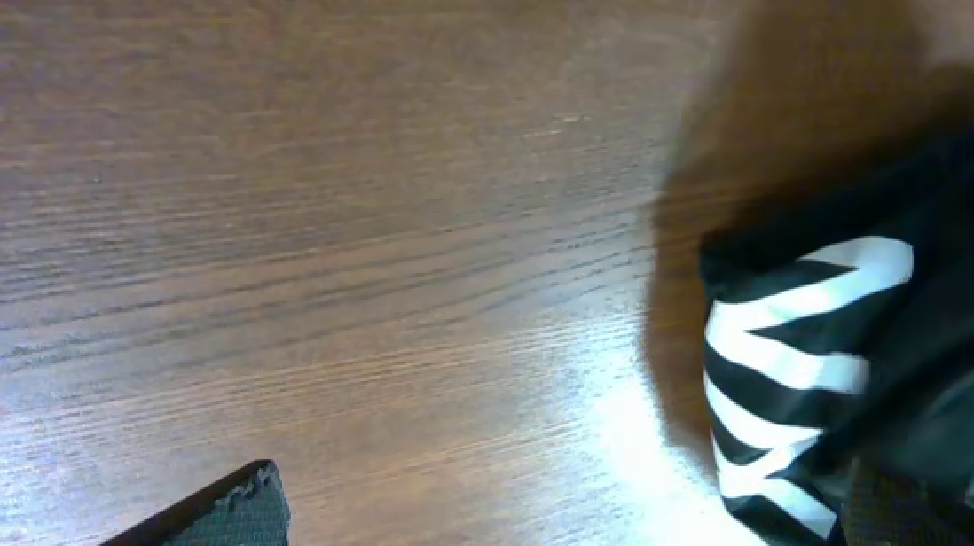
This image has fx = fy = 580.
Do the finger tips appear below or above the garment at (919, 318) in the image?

below

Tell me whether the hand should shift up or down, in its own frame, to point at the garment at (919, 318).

down

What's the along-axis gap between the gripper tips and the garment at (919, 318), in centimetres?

approximately 10.5 centimetres

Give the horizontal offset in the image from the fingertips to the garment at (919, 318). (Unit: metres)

right by 0.124 metres

